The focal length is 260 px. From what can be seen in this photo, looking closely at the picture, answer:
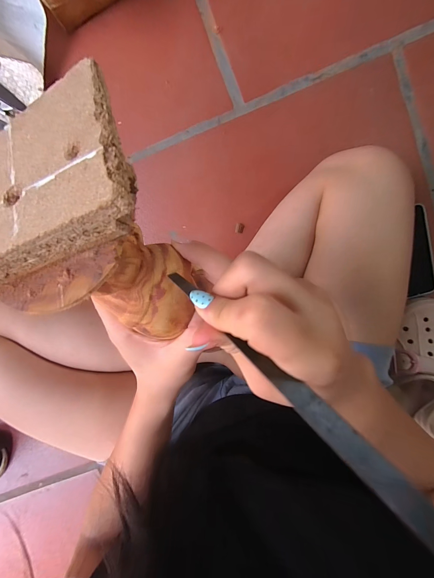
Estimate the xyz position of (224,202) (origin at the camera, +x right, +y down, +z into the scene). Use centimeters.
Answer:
(1.2, -15.1, 45.2)

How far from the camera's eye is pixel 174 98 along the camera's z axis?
1.425 feet

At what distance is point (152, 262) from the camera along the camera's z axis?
15.1 centimetres

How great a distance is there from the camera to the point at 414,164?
43.9 cm

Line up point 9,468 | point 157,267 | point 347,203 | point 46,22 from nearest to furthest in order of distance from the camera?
1. point 157,267
2. point 347,203
3. point 46,22
4. point 9,468

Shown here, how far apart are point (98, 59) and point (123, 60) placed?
0.038 m

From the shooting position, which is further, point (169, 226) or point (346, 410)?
point (169, 226)

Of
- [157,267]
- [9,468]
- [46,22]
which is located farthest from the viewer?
[9,468]

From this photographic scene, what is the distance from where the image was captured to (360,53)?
419 mm

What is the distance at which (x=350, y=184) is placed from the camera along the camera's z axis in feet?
1.043

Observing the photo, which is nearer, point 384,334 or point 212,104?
point 384,334

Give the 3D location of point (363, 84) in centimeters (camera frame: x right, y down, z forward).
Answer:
(24.2, -33.7, 42.5)

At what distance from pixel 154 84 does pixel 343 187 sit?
13.90 inches

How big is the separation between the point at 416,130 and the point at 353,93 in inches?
4.96

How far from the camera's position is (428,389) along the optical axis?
454 mm

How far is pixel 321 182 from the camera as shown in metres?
0.334

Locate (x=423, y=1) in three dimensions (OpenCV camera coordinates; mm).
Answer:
(326, -454, 407)

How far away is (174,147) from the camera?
0.447m

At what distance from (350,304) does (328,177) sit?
163 mm

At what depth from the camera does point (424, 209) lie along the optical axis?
0.442m

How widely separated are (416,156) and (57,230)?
56.4 centimetres

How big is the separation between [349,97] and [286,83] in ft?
0.345
